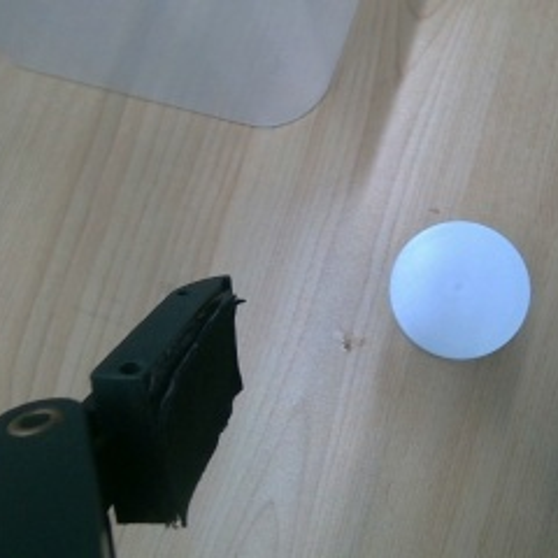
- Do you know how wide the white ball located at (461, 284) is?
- Somewhere near 0.039 metres.
